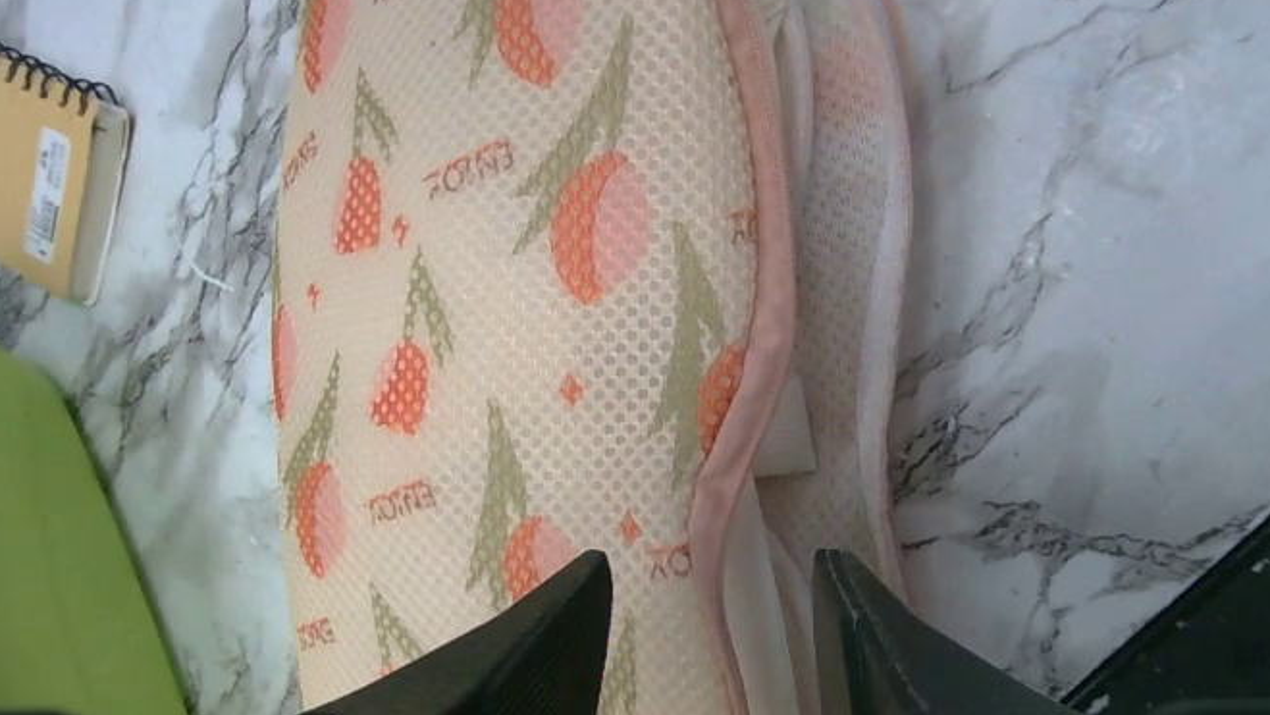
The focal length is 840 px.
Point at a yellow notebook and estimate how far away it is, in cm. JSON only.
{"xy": [31, 145], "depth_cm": 32.7}
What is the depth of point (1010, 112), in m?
0.199
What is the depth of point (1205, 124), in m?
0.184
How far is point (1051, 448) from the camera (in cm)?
19.8
